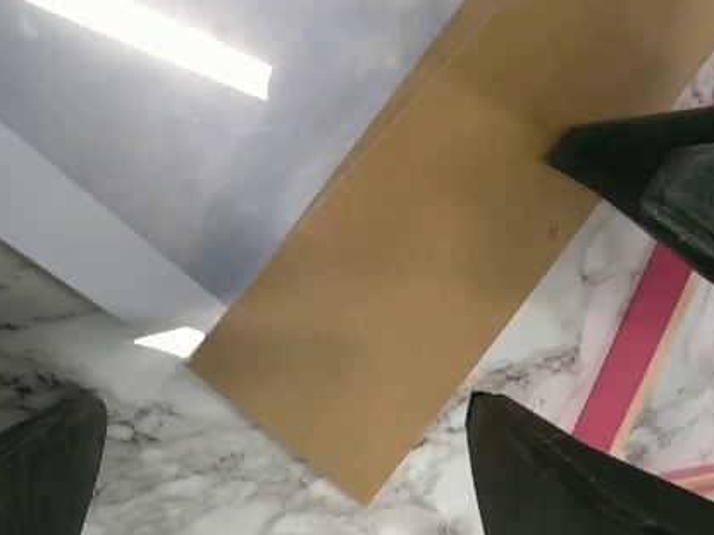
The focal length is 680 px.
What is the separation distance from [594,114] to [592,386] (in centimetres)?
14.3

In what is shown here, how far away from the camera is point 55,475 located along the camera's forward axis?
114 mm

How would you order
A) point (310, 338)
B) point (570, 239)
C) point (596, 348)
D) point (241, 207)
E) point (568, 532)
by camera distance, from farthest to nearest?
point (596, 348) > point (570, 239) > point (310, 338) > point (241, 207) > point (568, 532)

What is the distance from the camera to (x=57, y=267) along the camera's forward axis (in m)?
0.128

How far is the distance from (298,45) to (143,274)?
2.34 inches

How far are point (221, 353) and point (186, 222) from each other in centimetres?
3.5

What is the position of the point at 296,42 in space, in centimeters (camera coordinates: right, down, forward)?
(-1.3, -4.8, 14.8)

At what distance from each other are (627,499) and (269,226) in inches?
3.92

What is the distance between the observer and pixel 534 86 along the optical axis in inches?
8.25

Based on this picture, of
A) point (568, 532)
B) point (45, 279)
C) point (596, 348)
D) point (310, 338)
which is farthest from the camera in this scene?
point (596, 348)

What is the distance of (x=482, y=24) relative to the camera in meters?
0.186

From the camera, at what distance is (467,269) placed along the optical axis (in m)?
0.218

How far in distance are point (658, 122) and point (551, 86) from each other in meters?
0.035

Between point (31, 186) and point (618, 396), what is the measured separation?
280 millimetres

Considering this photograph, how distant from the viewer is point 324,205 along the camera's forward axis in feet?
0.552

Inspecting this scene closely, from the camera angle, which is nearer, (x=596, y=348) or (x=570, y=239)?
(x=570, y=239)

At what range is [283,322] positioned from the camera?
0.562ft

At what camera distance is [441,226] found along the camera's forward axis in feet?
0.661

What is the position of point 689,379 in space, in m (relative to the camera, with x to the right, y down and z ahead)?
(0.203, 0.069, 0.418)

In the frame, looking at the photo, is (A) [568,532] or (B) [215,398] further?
(B) [215,398]

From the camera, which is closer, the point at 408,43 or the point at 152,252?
the point at 152,252

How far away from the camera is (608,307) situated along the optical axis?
0.307m

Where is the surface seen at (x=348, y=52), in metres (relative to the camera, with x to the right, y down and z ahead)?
(-0.002, -0.049, 0.158)
